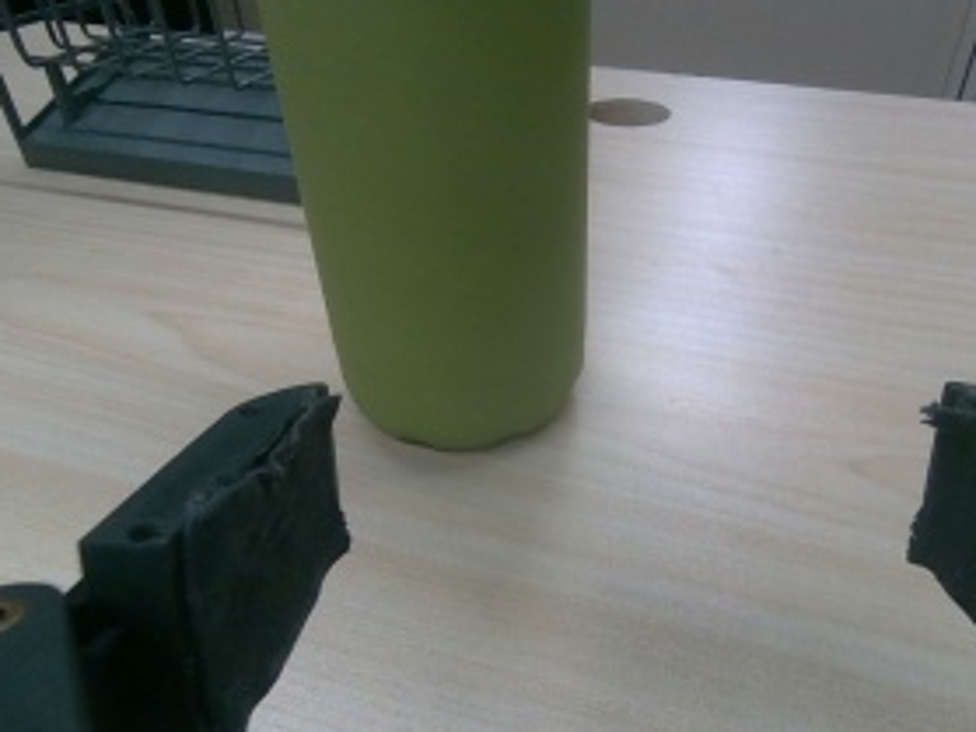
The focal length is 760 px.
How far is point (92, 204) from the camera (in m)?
0.332
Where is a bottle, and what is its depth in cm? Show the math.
Position in the image: (449, 197)
Endpoints: (302, 201), (585, 201)
Span in the image = 585 - 302 = 283 px
Real span ≈ 6.8 cm
Depth = focal length × real span / span in the image = 760 × 6.8 / 283 = 18.3 cm
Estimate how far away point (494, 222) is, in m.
0.172
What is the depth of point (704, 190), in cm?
35.2
